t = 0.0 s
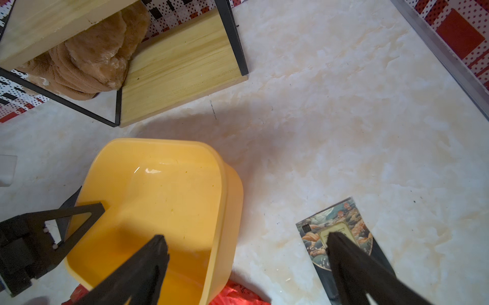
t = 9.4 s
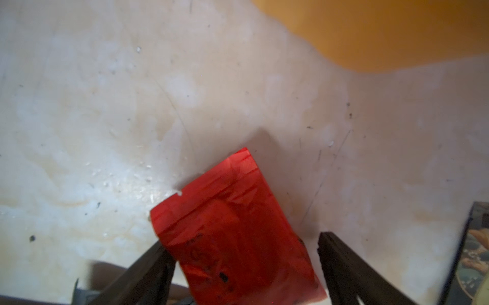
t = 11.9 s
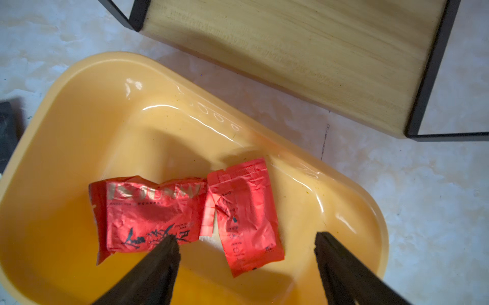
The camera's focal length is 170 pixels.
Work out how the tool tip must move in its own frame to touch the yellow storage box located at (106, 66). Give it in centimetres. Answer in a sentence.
In gripper coordinates, the offset from the fingertips to the yellow storage box located at (106, 66) is 9.1 cm left, 8.4 cm up and 5.8 cm forward.
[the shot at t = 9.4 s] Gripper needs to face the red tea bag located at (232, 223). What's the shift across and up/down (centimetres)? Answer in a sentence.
To aim the arm at the red tea bag located at (232, 223), jog it 0.6 cm left and 2.6 cm up.
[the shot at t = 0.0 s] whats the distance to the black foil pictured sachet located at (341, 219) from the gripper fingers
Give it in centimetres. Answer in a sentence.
The gap from the gripper tips to the black foil pictured sachet located at (341, 219) is around 18.1 cm.
